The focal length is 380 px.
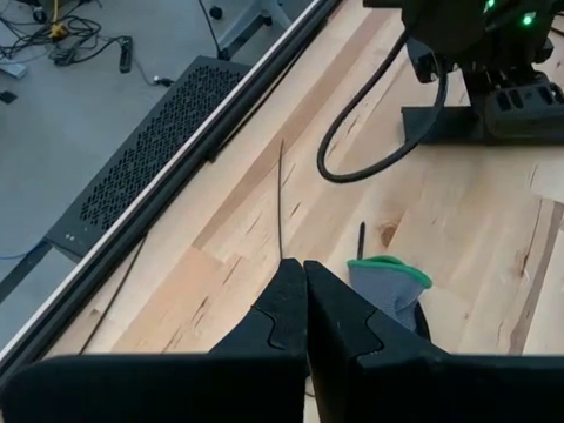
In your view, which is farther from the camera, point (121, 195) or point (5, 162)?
point (5, 162)

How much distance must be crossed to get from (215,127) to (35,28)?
2555mm

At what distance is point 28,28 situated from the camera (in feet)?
7.589

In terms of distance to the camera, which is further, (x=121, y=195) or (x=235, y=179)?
(x=121, y=195)

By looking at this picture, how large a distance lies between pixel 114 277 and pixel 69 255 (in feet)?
1.383

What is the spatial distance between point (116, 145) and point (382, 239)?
5.220 ft

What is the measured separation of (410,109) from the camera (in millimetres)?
454

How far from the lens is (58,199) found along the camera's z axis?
156.2 centimetres

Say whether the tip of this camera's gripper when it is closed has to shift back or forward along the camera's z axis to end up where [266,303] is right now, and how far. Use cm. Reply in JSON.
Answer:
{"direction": "back", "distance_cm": 3.3}

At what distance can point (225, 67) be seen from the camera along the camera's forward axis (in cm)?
95.3

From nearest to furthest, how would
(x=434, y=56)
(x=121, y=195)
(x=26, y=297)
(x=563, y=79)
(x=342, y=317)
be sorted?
(x=342, y=317)
(x=434, y=56)
(x=563, y=79)
(x=121, y=195)
(x=26, y=297)

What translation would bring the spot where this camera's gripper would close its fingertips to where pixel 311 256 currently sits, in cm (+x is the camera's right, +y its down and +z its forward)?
(2.2, 2.4, 26.4)

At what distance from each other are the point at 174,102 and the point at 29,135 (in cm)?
131.6

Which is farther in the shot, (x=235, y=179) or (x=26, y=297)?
(x=26, y=297)

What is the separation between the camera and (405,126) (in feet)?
1.453

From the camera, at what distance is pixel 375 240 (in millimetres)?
376

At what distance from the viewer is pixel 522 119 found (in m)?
0.318

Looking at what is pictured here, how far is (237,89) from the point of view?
49.9 centimetres

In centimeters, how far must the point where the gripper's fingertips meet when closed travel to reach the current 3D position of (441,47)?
28.9

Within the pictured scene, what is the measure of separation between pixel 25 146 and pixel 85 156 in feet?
1.164

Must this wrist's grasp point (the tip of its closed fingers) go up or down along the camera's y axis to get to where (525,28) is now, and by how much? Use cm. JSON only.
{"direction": "up", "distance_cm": 16.8}

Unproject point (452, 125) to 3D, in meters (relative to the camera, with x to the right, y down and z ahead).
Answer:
(0.188, -0.095, 0.422)

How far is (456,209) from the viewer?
15.17 inches

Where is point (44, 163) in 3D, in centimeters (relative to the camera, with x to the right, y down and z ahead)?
(-107.8, -21.5, 168.6)

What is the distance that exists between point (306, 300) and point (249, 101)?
1.452 ft

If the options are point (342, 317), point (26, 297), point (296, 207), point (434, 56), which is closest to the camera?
point (342, 317)

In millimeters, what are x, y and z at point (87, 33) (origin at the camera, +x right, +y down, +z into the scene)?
(-1157, -1058, 2225)
